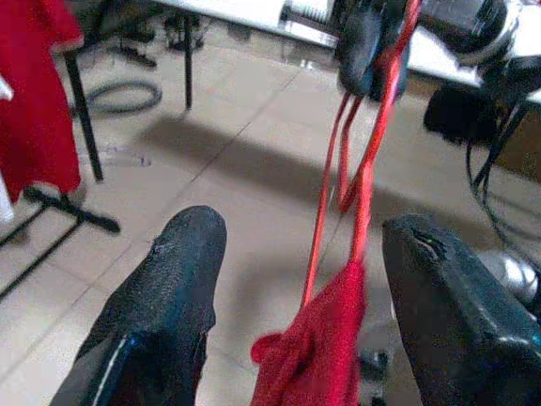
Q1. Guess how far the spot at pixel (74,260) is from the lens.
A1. Roughly 108.3 centimetres.

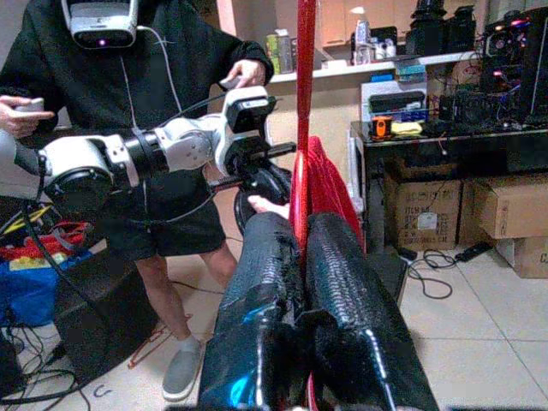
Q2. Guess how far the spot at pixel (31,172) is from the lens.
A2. Roughly 34.3 centimetres.

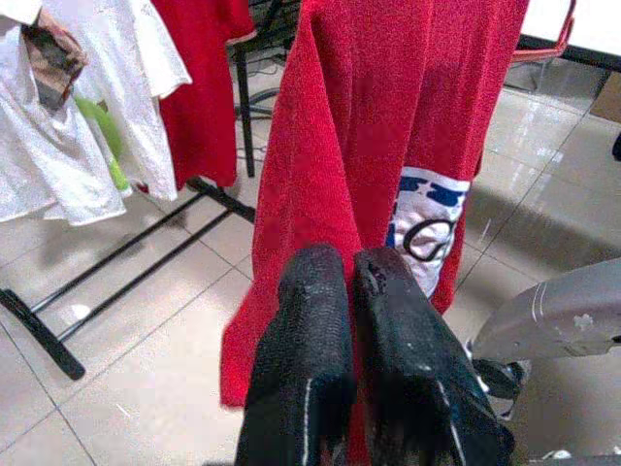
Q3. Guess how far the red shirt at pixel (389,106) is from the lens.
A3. Roughly 12.9 centimetres.

